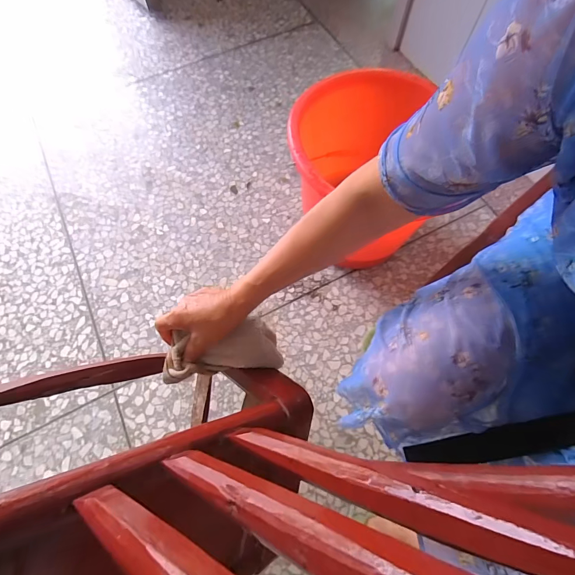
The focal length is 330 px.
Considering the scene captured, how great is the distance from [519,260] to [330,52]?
1152 millimetres

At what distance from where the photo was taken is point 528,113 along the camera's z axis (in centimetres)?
17.8

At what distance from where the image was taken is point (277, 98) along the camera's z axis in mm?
1093

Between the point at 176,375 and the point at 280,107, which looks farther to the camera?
the point at 280,107

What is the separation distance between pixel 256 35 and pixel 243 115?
0.407 m

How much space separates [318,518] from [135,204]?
3.074 feet

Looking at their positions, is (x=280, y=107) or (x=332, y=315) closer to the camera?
(x=332, y=315)

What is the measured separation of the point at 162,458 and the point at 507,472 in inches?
11.12

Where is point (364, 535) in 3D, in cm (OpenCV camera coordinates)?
(3.9, 12.5, 17.2)

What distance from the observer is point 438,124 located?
0.771 ft

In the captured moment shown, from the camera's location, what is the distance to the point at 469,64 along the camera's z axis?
0.208m

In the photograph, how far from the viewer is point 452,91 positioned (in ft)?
0.735

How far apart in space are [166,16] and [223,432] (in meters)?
1.655

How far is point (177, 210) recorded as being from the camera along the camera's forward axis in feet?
2.997

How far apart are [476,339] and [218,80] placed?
118.3cm

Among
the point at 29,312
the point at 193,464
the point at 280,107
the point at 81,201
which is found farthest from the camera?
the point at 280,107

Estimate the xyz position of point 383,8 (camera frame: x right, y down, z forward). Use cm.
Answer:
(39.1, -114.6, 136.2)

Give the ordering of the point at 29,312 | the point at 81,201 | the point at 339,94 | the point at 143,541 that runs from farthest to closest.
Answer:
the point at 81,201, the point at 29,312, the point at 339,94, the point at 143,541

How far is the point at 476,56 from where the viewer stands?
0.201 metres

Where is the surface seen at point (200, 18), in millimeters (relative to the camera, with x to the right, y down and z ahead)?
(-336, -1033, 1258)

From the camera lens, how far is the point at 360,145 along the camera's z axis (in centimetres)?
81.5

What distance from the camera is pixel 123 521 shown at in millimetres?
202

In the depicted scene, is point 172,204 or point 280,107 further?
point 280,107
